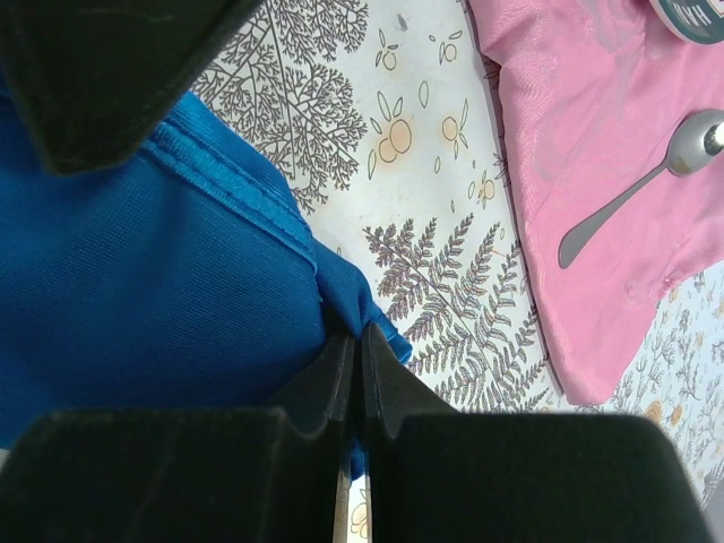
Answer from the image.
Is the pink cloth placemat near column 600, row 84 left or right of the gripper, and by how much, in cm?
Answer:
10.6 cm right
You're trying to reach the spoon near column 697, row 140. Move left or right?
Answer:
right
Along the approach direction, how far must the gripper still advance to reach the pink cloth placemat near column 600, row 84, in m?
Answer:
0.109 m
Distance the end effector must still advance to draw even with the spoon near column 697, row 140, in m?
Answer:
0.147 m
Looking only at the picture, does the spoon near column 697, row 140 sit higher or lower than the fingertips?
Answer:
higher
